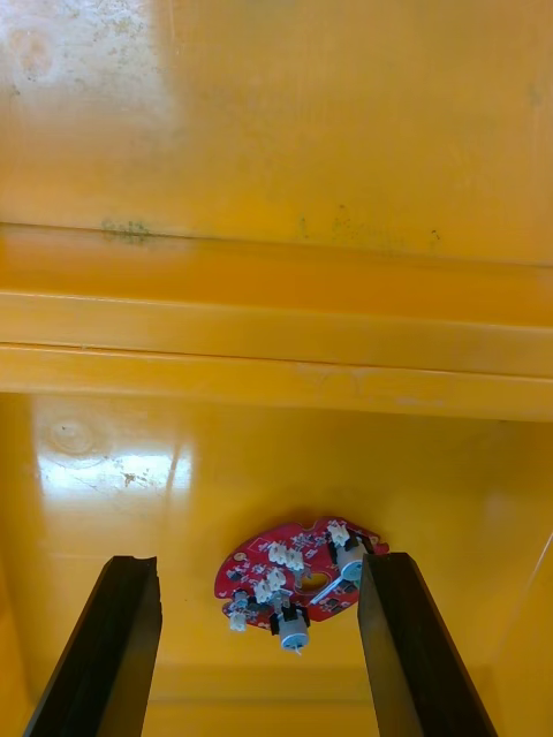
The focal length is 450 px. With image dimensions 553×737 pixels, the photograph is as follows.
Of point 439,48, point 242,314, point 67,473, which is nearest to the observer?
point 242,314

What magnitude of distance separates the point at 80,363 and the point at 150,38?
0.109 meters

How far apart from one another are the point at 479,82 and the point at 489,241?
5.6 centimetres

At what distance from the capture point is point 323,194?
16.9 centimetres

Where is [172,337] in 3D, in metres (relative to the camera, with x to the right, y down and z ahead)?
(-0.025, -0.005, 0.122)

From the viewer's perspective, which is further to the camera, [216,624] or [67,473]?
[216,624]

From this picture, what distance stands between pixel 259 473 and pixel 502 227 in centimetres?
15.2

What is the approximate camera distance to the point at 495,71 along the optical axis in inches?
6.06

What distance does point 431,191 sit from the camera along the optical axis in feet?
0.557

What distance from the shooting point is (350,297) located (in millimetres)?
133

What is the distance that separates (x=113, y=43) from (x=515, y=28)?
0.133m

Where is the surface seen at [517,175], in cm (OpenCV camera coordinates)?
(9.5, -6.8, 16.8)

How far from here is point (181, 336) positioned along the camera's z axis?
122mm

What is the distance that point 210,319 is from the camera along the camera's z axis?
0.120 metres

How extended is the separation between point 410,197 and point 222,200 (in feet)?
0.232

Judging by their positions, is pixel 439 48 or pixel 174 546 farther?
pixel 174 546

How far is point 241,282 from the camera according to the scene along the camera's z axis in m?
0.137

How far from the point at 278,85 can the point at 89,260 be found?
87 millimetres

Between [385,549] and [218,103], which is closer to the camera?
[218,103]

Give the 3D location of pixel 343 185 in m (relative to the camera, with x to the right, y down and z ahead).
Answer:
(0.029, -0.064, 0.168)

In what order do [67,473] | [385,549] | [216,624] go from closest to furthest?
[67,473] → [385,549] → [216,624]

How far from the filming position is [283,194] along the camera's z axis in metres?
0.168

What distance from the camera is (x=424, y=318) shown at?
0.123 meters
